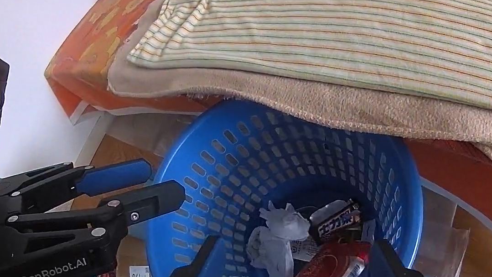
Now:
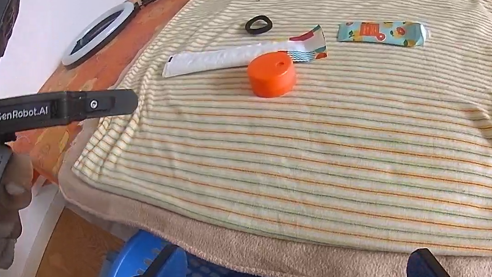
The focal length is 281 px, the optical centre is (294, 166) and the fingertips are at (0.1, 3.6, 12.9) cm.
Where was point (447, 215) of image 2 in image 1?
out of view
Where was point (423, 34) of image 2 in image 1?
out of view
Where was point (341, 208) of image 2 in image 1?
[442, 67]
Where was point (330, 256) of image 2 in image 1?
[437, 108]
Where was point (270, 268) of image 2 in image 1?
[370, 121]
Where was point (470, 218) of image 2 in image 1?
out of view
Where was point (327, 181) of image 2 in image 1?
[424, 44]
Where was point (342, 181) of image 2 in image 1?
[439, 45]
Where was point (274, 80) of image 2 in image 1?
out of view
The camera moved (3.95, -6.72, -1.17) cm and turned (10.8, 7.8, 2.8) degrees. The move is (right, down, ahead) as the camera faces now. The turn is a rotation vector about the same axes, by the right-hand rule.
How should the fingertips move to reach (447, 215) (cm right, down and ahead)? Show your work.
In image 1: out of view, so can't triangulate
Depth by eye: about 17.5 cm
Right of the camera: about 10.7 cm
Down from the camera: about 3.4 cm
Offset = (right, down, depth) - fingertips = (10.7, 3.4, 17.5) - (0.1, 3.6, 12.9) = (10.6, -0.2, 4.6) cm
Is that point where the fingertips would close? no
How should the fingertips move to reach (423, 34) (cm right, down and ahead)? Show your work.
In image 1: out of view, so can't triangulate
Depth by eye: about 26.2 cm
Right of the camera: about 14.3 cm
Down from the camera: about -14.6 cm
Offset = (right, down, depth) - fingertips = (14.3, -14.6, 26.2) - (0.1, 3.6, 12.9) = (14.2, -18.2, 13.3) cm
Is that point where the fingertips would close? no
